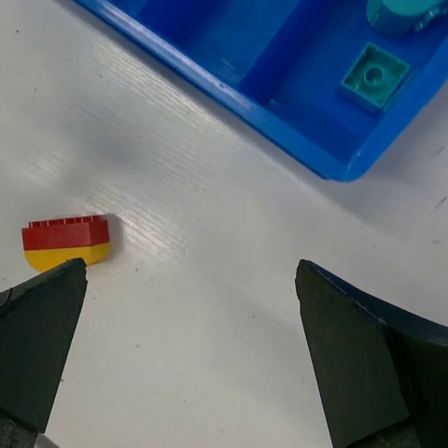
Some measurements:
Measured along the approach axis, the fingertips are short of the blue tray @ (274, 60) by 16.1 cm.
The side of the gripper that the blue tray @ (274, 60) is on is the right.
